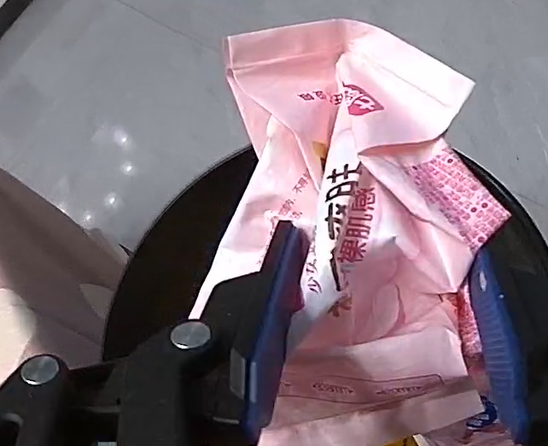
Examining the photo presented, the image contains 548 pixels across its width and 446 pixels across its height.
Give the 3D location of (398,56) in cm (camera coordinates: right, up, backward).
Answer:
(3.2, 4.4, -13.1)

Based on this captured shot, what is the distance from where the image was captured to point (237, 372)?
0.079 meters

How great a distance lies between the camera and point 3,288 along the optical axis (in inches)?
13.66

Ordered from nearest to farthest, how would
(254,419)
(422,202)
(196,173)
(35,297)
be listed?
1. (254,419)
2. (422,202)
3. (35,297)
4. (196,173)

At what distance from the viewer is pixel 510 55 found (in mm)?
694

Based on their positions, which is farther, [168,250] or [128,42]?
[128,42]

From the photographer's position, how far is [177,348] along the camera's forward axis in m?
0.082

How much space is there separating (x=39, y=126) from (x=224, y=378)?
135.1 cm

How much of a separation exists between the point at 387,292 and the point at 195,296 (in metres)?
0.215

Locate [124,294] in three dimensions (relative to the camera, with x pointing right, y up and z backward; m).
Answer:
(-0.083, -0.041, -0.282)

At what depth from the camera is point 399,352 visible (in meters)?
0.111

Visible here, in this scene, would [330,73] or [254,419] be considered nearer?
[254,419]

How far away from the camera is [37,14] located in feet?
5.317

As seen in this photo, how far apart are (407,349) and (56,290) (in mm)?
363

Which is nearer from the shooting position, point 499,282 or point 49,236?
point 499,282

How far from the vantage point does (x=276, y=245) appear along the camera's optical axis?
10.9 centimetres

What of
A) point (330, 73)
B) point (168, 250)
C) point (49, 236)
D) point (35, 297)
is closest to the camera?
point (330, 73)

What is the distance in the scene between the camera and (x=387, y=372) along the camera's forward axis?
0.371ft

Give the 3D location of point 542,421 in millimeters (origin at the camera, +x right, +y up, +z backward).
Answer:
(34, -29, -63)

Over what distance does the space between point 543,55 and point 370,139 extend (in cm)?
69.4

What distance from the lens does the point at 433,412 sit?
0.127m

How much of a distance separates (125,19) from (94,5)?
0.227 meters

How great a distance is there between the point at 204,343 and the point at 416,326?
0.173ft
